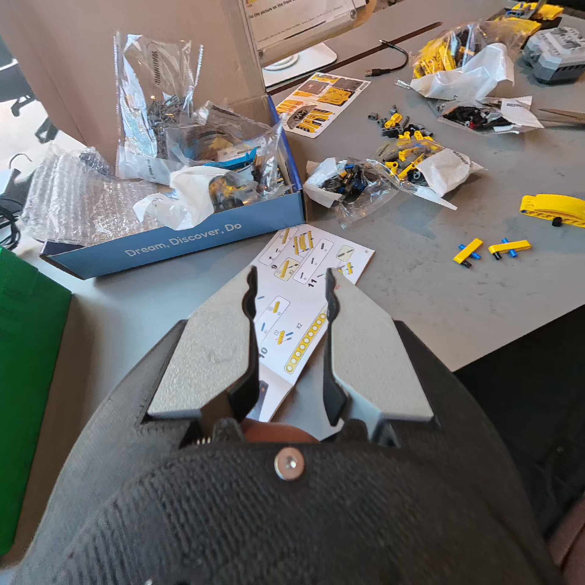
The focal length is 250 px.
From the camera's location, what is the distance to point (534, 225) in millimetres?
283

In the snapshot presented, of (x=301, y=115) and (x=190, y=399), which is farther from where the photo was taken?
(x=301, y=115)

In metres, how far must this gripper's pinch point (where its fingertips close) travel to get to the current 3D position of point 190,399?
0.10

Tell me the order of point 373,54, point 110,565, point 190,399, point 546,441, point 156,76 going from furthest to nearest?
point 373,54, point 156,76, point 546,441, point 190,399, point 110,565

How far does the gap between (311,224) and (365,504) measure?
0.32m

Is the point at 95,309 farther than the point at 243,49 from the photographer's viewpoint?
No

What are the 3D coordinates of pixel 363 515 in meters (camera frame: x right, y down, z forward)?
(0.013, 0.039, 0.043)

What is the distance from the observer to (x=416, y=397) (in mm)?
66

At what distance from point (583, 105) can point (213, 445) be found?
615mm

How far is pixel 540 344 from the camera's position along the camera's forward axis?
302mm

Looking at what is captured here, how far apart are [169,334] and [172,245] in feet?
0.87

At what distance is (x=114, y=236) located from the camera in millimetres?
322

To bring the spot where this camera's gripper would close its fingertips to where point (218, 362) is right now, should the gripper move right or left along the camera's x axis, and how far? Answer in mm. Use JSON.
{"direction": "left", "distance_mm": 23}

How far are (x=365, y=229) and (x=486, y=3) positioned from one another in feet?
2.24

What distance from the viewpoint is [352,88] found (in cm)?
46.7

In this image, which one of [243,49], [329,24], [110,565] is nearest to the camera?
[110,565]

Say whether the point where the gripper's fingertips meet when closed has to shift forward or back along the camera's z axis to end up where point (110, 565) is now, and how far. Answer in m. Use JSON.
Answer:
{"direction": "back", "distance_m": 0.114}

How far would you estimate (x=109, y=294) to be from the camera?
1.078 ft

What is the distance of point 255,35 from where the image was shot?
414 millimetres

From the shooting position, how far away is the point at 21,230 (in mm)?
268

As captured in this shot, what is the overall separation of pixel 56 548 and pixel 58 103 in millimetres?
556

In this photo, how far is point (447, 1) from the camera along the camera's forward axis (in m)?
0.57

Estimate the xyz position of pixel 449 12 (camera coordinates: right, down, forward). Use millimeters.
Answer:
(350, -623, 547)

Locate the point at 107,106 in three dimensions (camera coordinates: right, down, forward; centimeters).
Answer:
(-29.2, -29.2, 38.7)

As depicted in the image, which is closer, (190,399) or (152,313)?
(190,399)

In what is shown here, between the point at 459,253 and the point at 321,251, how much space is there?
0.15 meters

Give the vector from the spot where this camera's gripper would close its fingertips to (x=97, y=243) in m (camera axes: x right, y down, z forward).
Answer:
(-0.246, -0.047, 0.157)
